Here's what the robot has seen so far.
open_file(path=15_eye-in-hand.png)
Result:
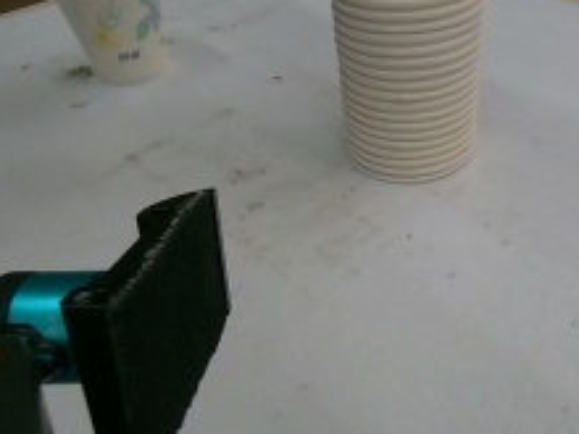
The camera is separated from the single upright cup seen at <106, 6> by 0.404 m.
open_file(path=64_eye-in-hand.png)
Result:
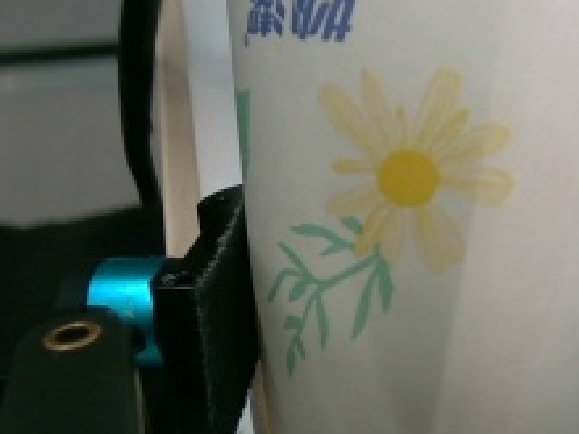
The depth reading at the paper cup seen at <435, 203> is 0.071 m.
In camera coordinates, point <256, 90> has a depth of 0.079 m.
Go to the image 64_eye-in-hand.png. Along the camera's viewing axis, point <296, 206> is 0.078 m out.
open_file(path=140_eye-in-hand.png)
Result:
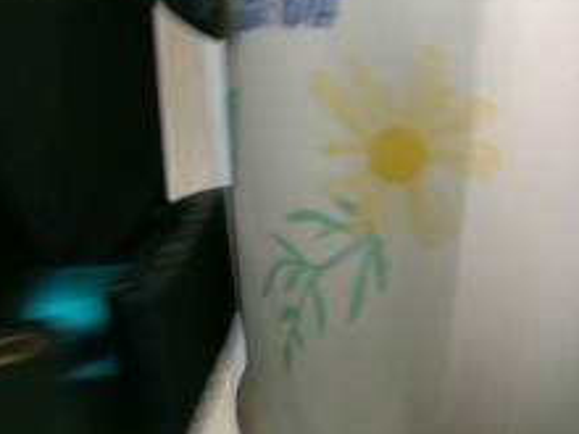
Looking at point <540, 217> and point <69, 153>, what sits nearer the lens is point <540, 217>.
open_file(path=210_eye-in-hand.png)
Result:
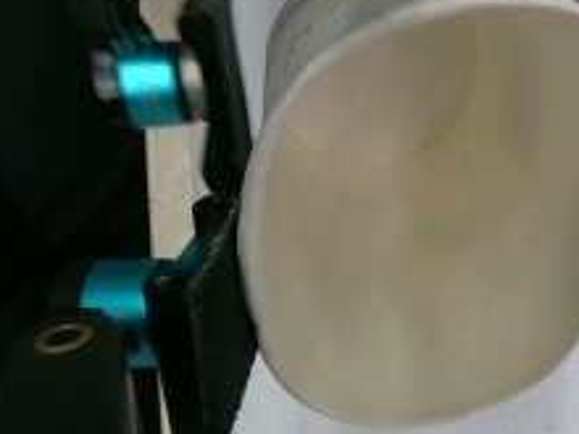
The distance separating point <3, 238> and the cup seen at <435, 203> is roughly 0.278 m.
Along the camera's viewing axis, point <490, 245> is 0.117 m out.
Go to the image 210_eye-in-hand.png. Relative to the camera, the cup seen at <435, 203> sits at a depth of 0.136 m.
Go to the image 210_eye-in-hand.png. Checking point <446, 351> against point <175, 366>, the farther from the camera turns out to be point <446, 351>.
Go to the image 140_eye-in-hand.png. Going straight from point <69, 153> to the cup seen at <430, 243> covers 0.276 m.
